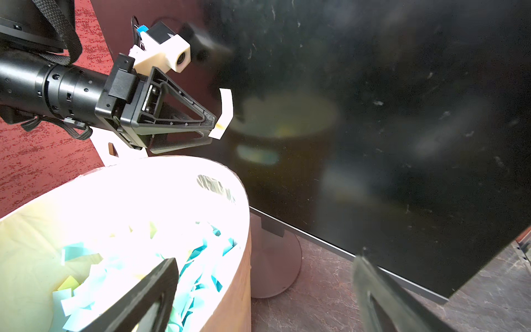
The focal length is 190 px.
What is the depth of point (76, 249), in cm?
25.5
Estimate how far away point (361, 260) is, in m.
0.091
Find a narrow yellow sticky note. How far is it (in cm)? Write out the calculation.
Position in the image: (226, 111)
Edges: (217, 138), (229, 89)
Size in the image = √((229 - 217)² + (138 - 89)²) = 50 px
Real size ≈ 6.6 cm
Depth = focal length × real size / size in the image = 190 × 6.6 / 50 = 25.1 cm
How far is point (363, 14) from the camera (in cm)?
15.0
